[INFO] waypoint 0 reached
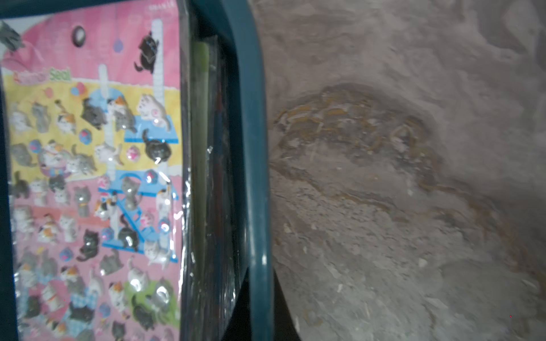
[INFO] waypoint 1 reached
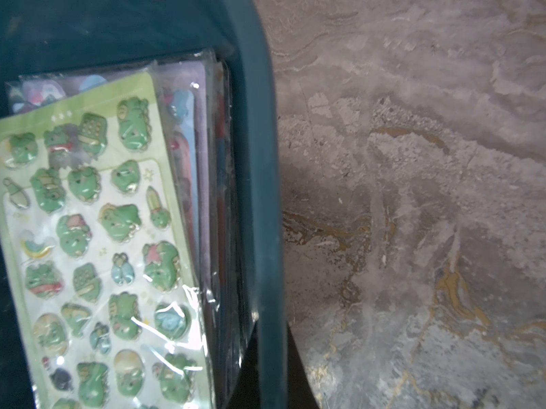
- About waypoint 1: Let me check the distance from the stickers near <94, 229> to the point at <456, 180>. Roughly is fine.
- 0.17 m
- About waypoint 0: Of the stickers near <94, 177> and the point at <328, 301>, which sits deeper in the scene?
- the point at <328, 301>
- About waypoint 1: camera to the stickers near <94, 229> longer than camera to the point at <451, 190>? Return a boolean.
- false
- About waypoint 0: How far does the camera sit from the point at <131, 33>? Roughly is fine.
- 0.08 m
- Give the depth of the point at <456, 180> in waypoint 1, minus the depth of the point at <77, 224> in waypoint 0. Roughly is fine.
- 0.02 m
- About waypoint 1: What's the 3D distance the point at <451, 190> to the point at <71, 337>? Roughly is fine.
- 0.19 m
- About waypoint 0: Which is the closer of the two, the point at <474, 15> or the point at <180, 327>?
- the point at <180, 327>
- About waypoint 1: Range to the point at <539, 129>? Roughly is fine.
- 0.11 m
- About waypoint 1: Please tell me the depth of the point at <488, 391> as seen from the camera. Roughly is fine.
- 0.11 m
